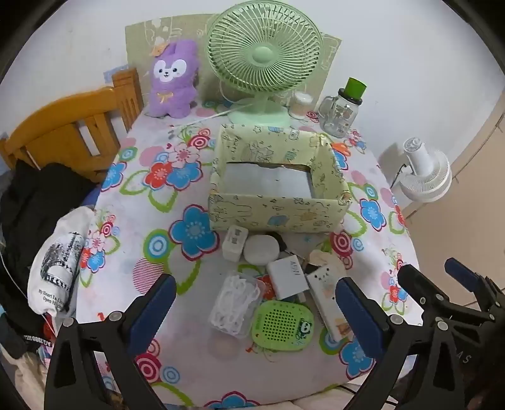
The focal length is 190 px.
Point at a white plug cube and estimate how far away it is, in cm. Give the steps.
Position in the image: (235, 238)
Opposite edges: (224, 239), (243, 246)
Apparent size = sqrt((243 - 224)^2 + (246 - 239)^2) = 20 px
True size: about 2.7 cm
Depth = focal length * true size / apparent size = 190 * 2.7 / 20 = 25.6 cm
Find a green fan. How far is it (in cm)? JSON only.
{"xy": [272, 59], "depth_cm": 24.7}
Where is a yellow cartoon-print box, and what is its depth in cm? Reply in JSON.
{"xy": [239, 143], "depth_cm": 32.2}
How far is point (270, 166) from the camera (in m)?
0.38
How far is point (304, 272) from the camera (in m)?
0.30
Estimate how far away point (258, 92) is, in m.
0.35
